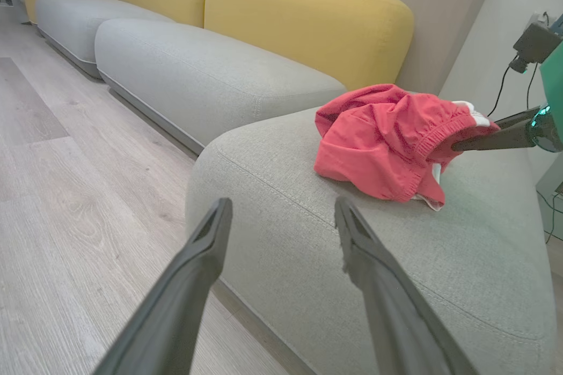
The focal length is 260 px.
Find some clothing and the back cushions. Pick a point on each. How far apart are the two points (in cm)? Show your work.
Clothing: pixel (383, 138), depth ~ 30.8 cm
Back cushions: pixel (308, 31), depth ~ 114.9 cm
Difference across the image ~ 57.8 cm
Depth difference = 114.9 - 30.8 = 84.1 cm
Straight-line distance = sqrt(difference across the image**2 + depth difference**2) = sqrt(57.8**2 + 84.1**2) = 102.0 cm
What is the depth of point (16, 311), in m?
0.442
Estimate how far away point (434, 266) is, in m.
0.287
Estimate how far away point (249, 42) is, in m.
1.389
